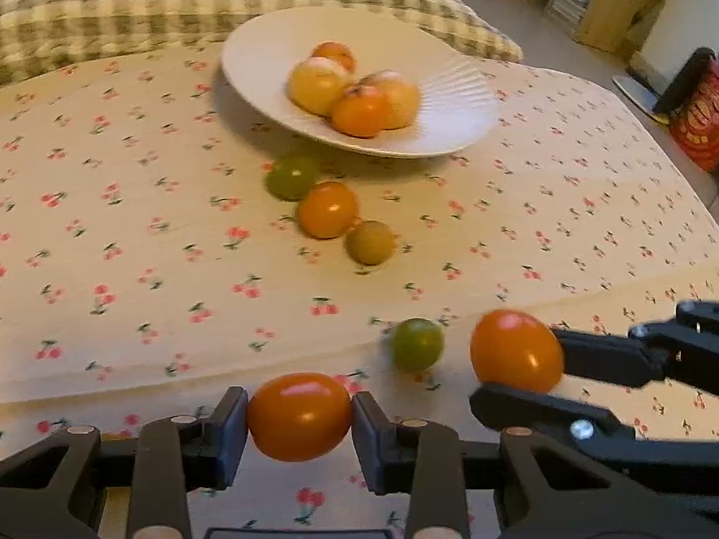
which farther the white plate @ (452, 78) or the green tomato @ (416, 344) = The white plate
the green tomato @ (416, 344)_width = 1.2 inches
the oval orange tomato @ (300, 416) vs the cherry-print cloth @ (57, 237) nearer camera = The oval orange tomato
est. distance the white plate @ (452, 78) to the green tomato @ (416, 344) = 9.8 inches
